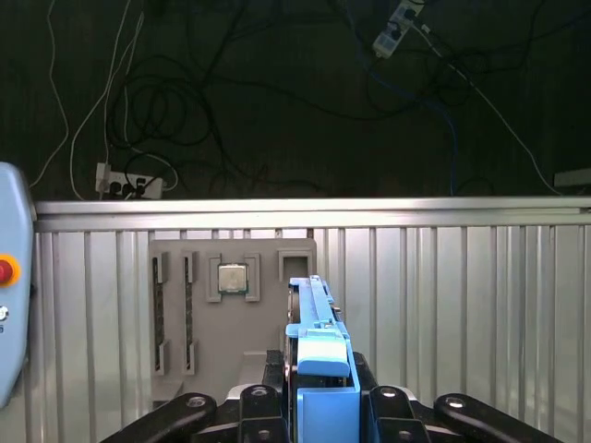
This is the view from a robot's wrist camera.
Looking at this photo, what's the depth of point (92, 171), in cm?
roughly 127.0 cm
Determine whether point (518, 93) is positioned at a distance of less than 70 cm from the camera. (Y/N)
N
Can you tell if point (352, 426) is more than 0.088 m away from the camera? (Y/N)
Y
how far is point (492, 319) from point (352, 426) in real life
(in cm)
roughly 43.6 cm
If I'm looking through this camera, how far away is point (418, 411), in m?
roughly 0.106 m
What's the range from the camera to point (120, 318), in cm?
roughly 45.7 cm
